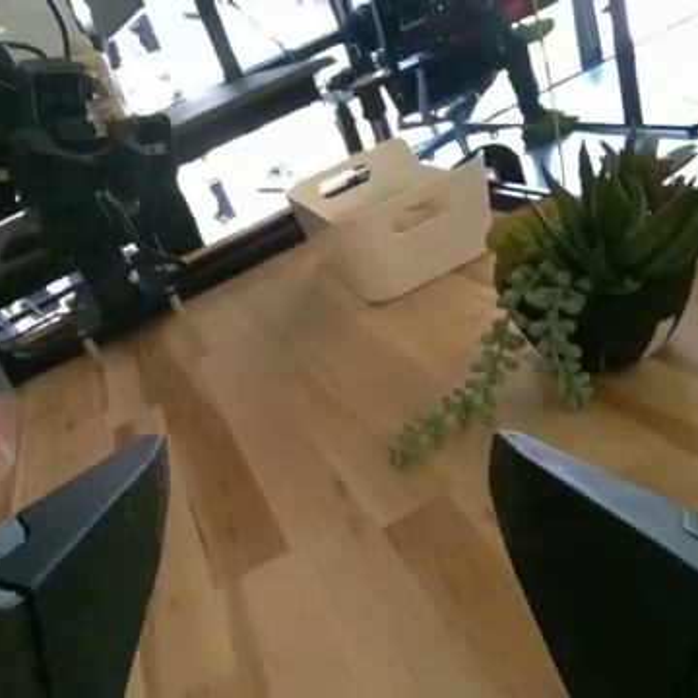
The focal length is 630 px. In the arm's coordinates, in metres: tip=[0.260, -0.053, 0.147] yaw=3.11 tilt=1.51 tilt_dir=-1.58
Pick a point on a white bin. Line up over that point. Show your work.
White bin: at (394, 214)
Where the gripper would land: below the picture
Offset right in the picture ≈ 0.058 m
Offset up in the picture ≈ 0.401 m
Picture right, in the arm's axes = (cos(yaw), sin(yaw)) = (cos(3.11), sin(3.11)) = (-1.000, 0.032)
Picture up, in the arm's axes = (-sin(yaw), cos(yaw)) = (-0.032, -1.000)
Move = offset right × picture right + offset up × picture up = 0.058 × (-1.000, 0.032) + 0.401 × (-0.032, -1.000) = (-0.071, -0.399) m
New position = tip + move = (0.260, -0.053) + (-0.071, -0.399) = (0.189, -0.452) m
Distance to move = √((-0.071)² + (-0.399)²) = 0.405 m
Lined up before moving (within 0.02 m)? 0.405 ≥ 0.02, so no
